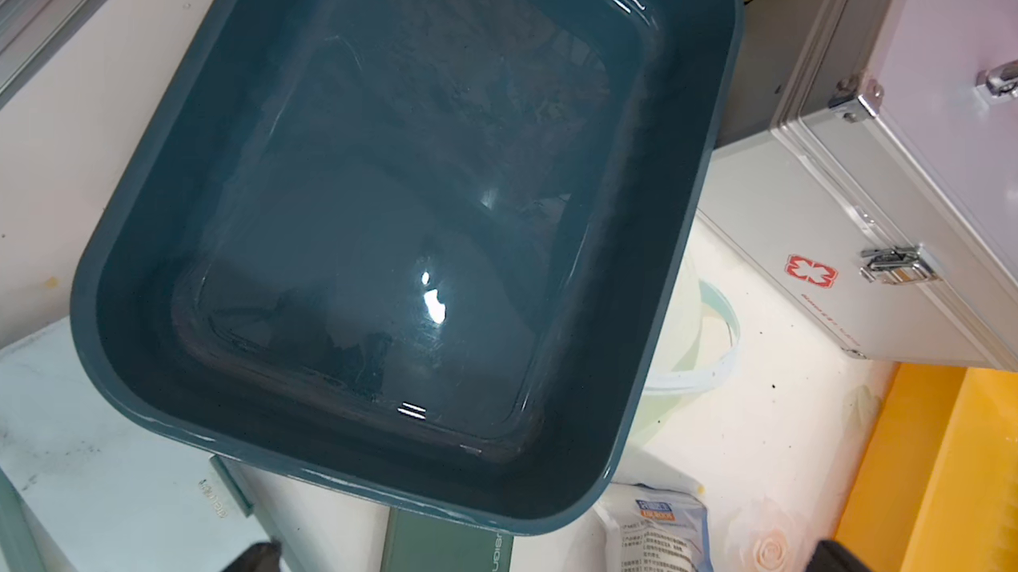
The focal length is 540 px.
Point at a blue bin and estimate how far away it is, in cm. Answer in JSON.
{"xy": [383, 257], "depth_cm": 30.7}
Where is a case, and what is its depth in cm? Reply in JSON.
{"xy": [916, 180], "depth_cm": 27.6}
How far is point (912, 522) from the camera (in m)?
0.390
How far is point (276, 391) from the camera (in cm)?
27.8
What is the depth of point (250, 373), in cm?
27.3
